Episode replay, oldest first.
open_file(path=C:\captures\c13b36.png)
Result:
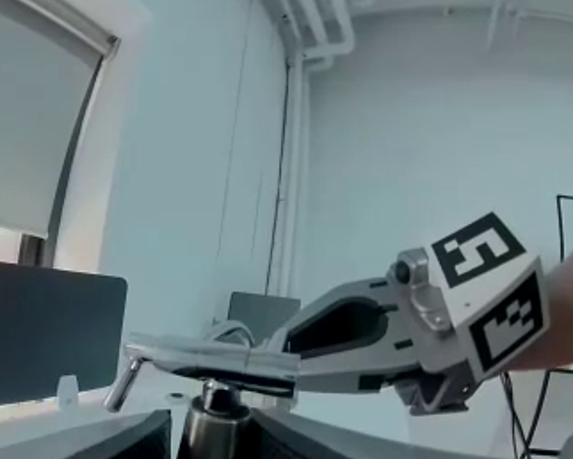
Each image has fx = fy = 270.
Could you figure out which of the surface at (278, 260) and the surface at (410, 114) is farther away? surface at (410, 114)
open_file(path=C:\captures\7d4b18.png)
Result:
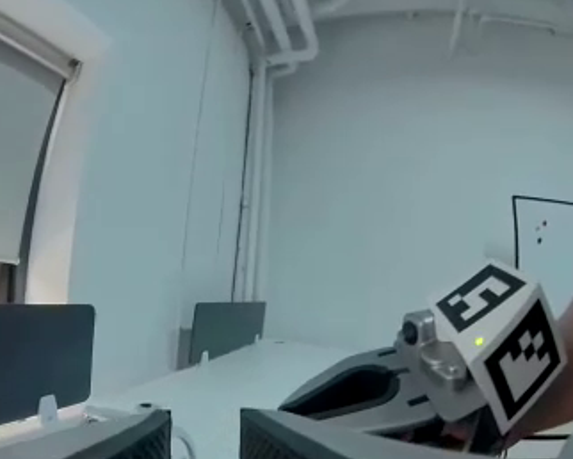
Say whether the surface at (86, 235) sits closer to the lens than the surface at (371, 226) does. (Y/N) Y
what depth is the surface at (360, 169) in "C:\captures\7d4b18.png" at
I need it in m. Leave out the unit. 1.86
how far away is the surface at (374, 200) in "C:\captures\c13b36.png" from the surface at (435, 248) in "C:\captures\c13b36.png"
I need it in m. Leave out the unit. 1.63
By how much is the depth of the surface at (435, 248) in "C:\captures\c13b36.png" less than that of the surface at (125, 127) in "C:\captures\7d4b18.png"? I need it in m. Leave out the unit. 0.51
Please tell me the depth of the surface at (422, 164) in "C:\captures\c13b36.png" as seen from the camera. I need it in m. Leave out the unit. 1.73
